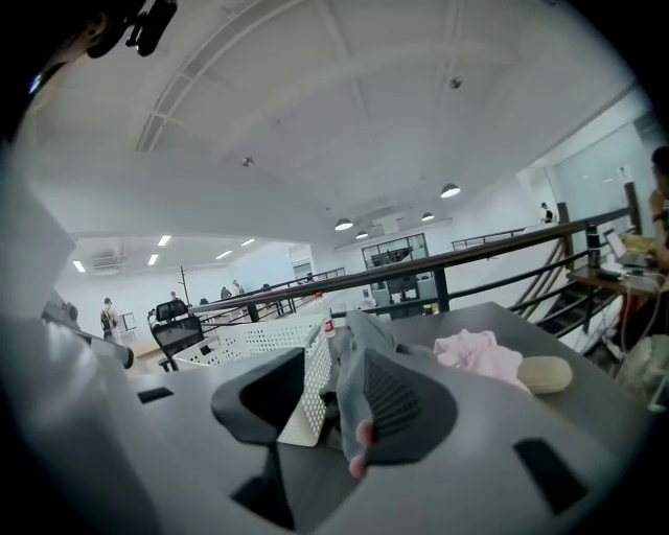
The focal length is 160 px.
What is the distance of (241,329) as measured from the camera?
19.07 inches

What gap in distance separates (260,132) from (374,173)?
9.871 feet

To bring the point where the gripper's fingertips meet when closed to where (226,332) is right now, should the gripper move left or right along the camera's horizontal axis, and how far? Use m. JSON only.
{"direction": "left", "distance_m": 0.355}

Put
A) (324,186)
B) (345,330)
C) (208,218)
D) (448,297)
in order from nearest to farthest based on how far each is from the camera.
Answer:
(345,330) → (448,297) → (208,218) → (324,186)

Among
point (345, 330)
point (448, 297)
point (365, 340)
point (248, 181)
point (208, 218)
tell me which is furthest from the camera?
point (248, 181)

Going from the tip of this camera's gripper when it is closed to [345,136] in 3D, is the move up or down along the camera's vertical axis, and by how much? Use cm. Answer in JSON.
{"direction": "up", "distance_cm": 276.0}

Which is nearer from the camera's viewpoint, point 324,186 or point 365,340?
point 365,340

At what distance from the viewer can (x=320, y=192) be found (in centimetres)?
427.0

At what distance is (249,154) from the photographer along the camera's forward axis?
235.9 centimetres

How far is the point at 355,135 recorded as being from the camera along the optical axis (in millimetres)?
2598

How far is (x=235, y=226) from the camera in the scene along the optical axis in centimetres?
273.1

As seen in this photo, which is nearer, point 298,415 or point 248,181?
point 298,415

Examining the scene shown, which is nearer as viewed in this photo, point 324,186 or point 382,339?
point 382,339

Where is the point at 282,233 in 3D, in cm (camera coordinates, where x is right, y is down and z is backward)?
(-143.1, -101.1, -405.8)

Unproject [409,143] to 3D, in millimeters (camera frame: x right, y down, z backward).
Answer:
(1692, -2951, -2868)

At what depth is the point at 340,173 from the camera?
3.682 metres

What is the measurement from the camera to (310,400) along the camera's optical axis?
0.246m

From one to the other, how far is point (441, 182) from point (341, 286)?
5830 millimetres

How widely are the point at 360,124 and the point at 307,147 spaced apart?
112.3cm

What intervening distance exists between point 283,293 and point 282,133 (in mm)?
2895

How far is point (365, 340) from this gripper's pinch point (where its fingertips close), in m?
0.118

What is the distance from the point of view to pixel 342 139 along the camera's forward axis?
8.726 feet

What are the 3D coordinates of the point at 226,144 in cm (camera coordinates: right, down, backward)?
(-189.1, -218.4, -195.6)

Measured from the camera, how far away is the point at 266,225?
11.426 ft

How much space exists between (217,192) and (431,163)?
5.176m

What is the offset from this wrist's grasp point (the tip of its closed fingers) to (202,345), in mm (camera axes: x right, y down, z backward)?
(-374, 159, -238)

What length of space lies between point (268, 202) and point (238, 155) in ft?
4.182
